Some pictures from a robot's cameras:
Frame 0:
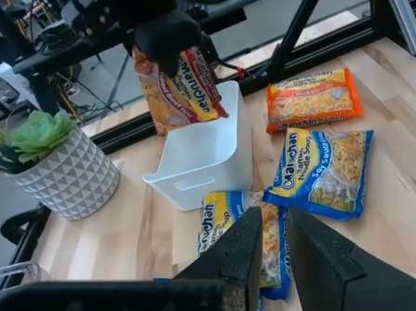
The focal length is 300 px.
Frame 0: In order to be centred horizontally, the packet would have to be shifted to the left.
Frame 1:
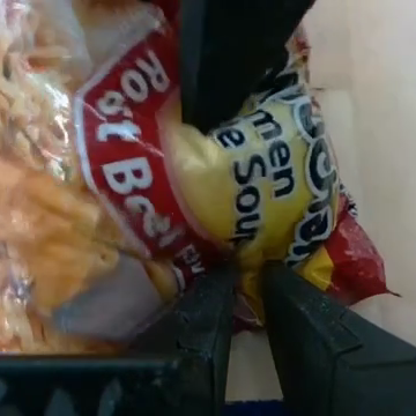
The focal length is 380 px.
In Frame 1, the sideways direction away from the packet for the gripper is right.
